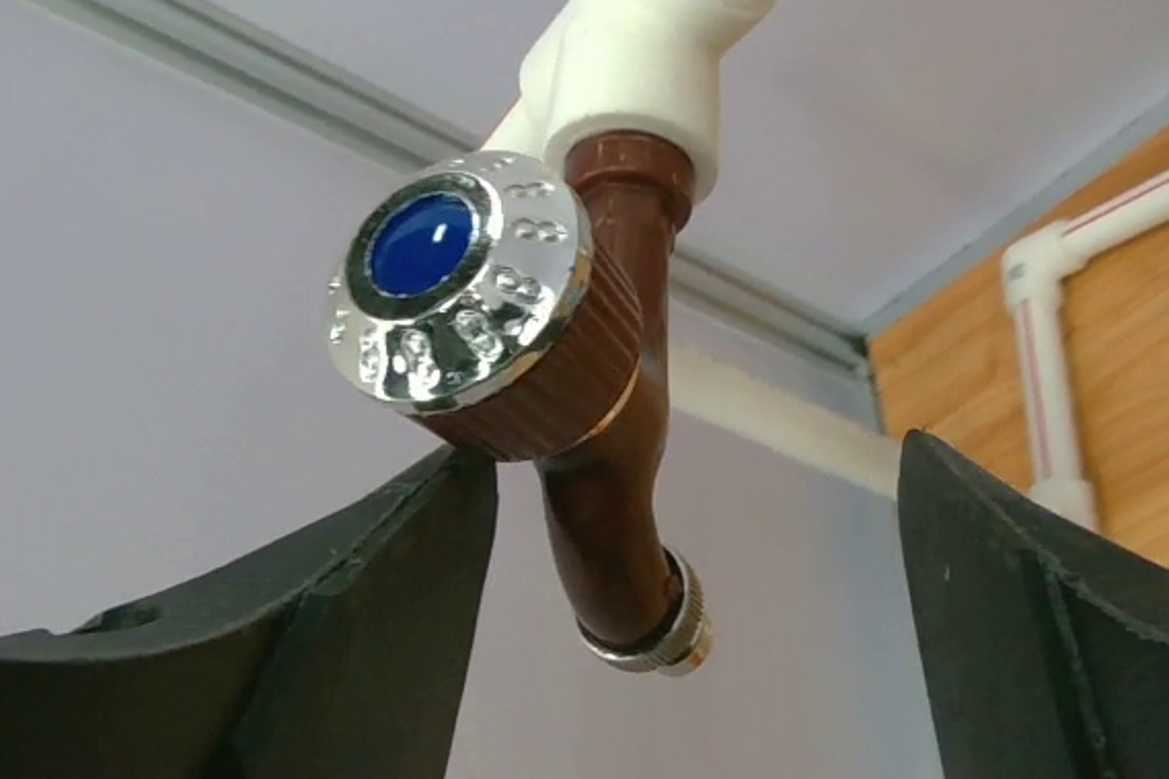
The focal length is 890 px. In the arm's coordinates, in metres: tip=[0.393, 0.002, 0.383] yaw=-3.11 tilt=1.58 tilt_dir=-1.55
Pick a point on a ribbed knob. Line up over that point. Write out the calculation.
Ribbed knob: pixel (481, 307)
Going straight down, the gripper lands at: (698, 449)
Gap right in the picture ≈ 0.017 m (measured in the arm's xy plane; from this camera angle, the point appears left of the landing spot)
Gap up in the picture ≈ -0.006 m (measured in the arm's xy plane; from this camera angle, the point appears above the landing spot)
Picture right, in the arm's axes = (cos(yaw), sin(yaw)) = (cos(-3.11), sin(-3.11)) = (-1.000, -0.032)
Picture up, in the arm's axes = (-sin(yaw), cos(yaw)) = (0.032, -1.000)
Move = gap right × picture right + gap up × picture up = 0.017 × (-1.000, -0.032) + (-0.006) × (0.032, -1.000) = (-0.017, 0.005) m
New position = tip + move = (0.393, 0.002) + (-0.017, 0.005) = (0.376, 0.007) m
Length of the move = √((-0.017)² + 0.005²) = 0.018 m
Lined up to begin with (within 0.02 m)? 0.018 < 0.02, so yes
